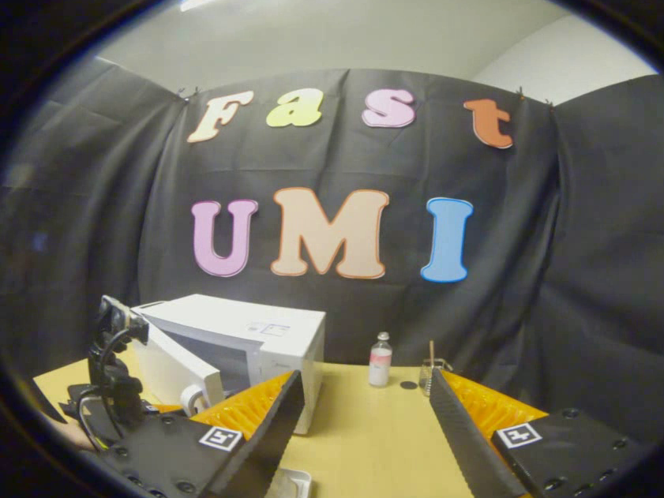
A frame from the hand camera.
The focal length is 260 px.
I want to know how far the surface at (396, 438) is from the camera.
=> around 386 millimeters
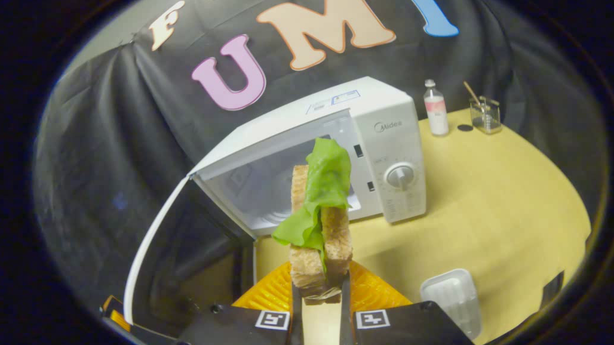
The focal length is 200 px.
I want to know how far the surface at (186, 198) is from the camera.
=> around 281 millimeters
